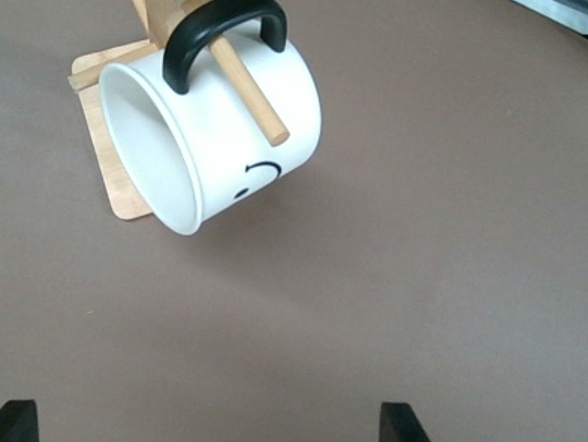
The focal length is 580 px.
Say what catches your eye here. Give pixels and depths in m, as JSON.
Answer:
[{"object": "cup", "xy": [225, 134], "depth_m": 0.271}]

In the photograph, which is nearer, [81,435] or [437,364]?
[81,435]

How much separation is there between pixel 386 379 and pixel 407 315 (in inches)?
2.65

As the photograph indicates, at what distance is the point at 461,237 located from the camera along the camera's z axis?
2.004 feet

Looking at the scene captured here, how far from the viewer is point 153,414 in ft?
1.771

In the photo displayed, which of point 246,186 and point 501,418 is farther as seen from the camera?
point 501,418

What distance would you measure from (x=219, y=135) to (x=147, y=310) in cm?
31.9

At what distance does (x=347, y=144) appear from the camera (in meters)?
0.591

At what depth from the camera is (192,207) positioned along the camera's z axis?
29.7 centimetres

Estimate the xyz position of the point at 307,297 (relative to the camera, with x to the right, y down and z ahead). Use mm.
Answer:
(12, 75, 575)

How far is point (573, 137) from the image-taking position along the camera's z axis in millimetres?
641

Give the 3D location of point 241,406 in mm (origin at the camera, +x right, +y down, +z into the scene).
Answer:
(-51, 179, 557)

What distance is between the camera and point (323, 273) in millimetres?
580

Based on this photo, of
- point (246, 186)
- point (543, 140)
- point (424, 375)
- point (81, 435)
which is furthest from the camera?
point (543, 140)

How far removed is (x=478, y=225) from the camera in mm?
615

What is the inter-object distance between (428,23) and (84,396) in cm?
50.6

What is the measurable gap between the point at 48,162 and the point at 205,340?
22.6 cm

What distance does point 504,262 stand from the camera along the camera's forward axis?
24.38 inches
